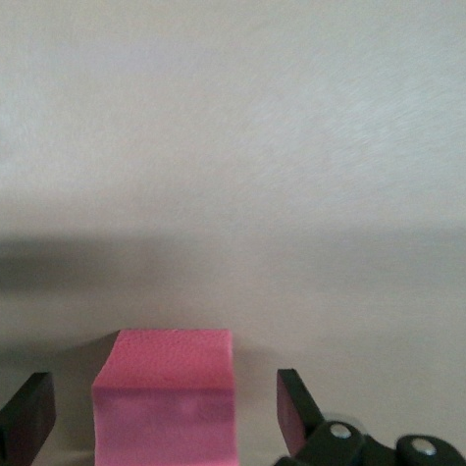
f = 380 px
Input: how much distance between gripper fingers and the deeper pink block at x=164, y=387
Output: 2.0 cm.
